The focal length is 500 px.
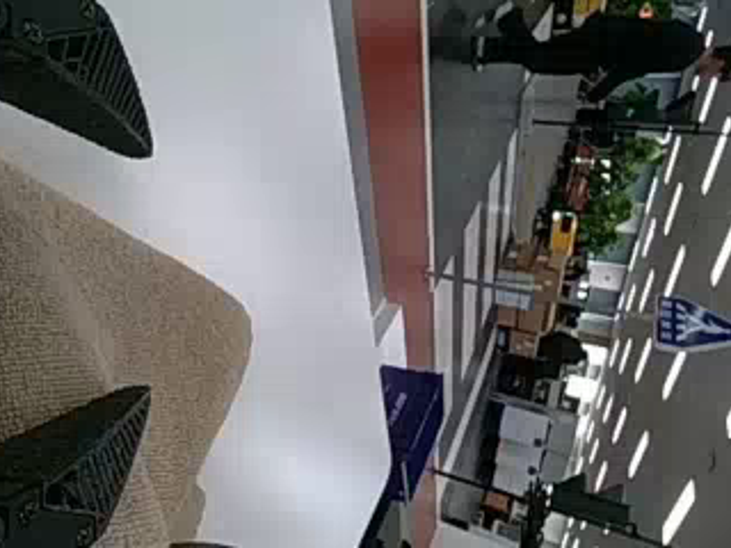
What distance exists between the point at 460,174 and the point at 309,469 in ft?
12.807

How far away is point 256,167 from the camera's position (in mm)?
379

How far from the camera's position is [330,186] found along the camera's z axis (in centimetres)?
49.0

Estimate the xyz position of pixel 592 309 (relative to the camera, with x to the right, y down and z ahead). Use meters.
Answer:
(3.776, 0.590, 8.396)

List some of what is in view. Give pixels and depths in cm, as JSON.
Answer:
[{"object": "towel", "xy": [87, 297], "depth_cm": 23.1}]

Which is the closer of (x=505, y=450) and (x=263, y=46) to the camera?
(x=263, y=46)

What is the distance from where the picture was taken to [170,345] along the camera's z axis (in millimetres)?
277

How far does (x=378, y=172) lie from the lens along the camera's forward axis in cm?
266.9

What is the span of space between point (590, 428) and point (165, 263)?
9163mm

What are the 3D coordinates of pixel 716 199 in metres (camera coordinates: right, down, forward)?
(4.693, -0.998, 6.789)

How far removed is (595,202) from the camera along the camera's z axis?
28.153ft

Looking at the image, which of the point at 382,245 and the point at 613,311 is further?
the point at 613,311

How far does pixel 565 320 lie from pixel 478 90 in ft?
17.793

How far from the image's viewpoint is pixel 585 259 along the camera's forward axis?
861.9 cm

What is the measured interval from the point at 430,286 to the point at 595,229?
5.716 metres

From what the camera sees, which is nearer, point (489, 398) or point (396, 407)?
point (396, 407)

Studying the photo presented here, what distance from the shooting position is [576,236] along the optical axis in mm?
8630

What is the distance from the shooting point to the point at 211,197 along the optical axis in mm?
339
